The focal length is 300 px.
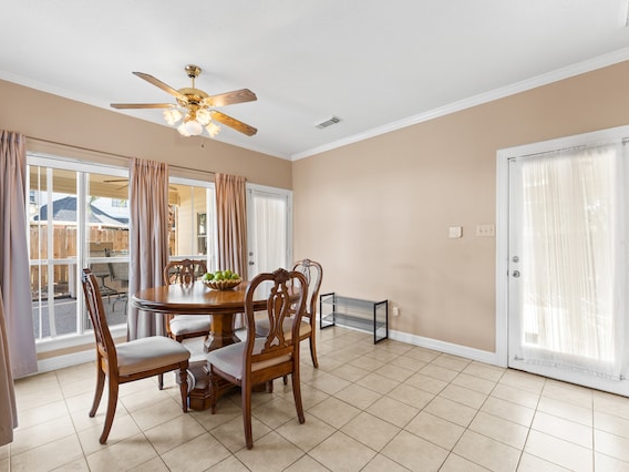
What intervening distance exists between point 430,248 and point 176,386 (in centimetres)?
297

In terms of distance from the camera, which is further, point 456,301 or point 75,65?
point 456,301

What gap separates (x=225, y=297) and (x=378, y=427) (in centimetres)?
141

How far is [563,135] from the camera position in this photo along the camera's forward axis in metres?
2.67

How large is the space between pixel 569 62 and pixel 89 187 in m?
4.75

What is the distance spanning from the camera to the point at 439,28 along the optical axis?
2.13 meters

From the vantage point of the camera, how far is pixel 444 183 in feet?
11.2

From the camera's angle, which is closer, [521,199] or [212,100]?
[212,100]

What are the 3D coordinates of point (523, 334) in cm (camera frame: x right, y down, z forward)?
(202, 95, 288)

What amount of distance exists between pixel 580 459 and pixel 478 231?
1.96 metres

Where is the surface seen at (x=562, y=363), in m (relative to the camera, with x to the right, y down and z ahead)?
(2.22, 1.15, 2.68)

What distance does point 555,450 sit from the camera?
182 centimetres

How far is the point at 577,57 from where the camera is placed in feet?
8.14

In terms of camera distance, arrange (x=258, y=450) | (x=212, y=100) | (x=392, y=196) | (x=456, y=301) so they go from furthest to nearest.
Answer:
(x=392, y=196)
(x=456, y=301)
(x=212, y=100)
(x=258, y=450)

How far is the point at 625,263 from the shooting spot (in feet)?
7.87

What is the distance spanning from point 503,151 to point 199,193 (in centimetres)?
366

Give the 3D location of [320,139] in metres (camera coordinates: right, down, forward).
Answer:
(0.09, -1.43, 4.39)

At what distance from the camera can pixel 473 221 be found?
3.19 meters

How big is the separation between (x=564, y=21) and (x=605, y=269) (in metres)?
1.94

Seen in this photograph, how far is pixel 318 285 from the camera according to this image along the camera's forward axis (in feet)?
9.49

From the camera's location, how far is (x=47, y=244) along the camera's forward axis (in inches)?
117

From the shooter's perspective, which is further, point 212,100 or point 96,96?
point 96,96

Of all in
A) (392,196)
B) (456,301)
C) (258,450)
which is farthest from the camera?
(392,196)
